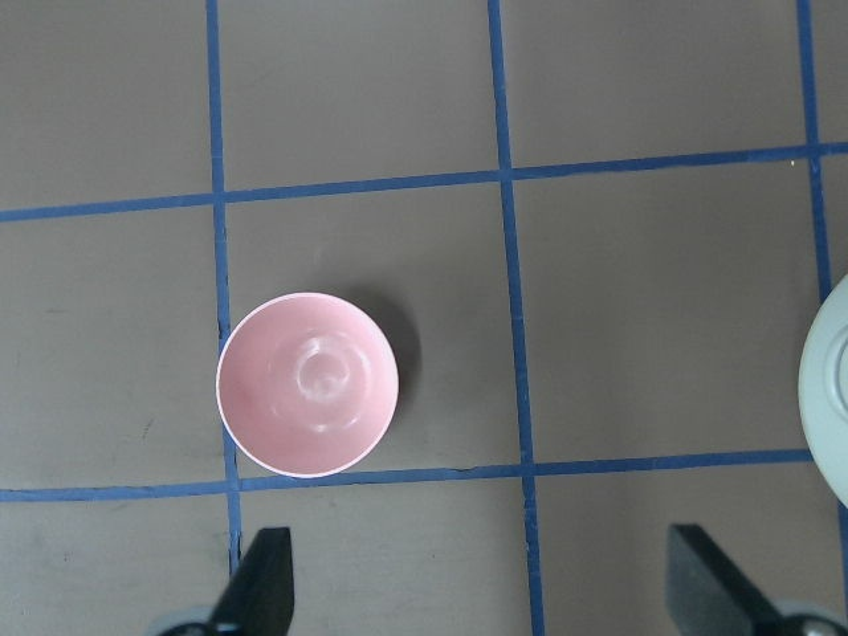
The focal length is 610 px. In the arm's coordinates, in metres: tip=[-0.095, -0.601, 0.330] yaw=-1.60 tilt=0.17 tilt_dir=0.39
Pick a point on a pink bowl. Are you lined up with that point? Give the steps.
Pink bowl: at (308, 370)
Spot straight below the gripper: (472, 410)
Error right in the image: about -0.133 m
Error up in the image: about 0.034 m
Image right, in the arm's axes = (cos(yaw), sin(yaw)) = (cos(-1.60), sin(-1.60)) = (-0.029, -1.000)
Image up, in the arm's axes = (-sin(yaw), cos(yaw)) = (1.000, -0.029)
Move = error right * image right + error up * image up = -0.133 * (-0.029, -1.000) + 0.034 * (1.000, -0.029) = (0.038, 0.132) m
Target = tip + move = (-0.095, -0.601) + (0.038, 0.132) = (-0.057, -0.469) m
Distance to move = sqrt(0.038^2 + 0.132^2) = 0.137 m
Lined up (within 0.02 m)? 0.137 >= 0.02, so no
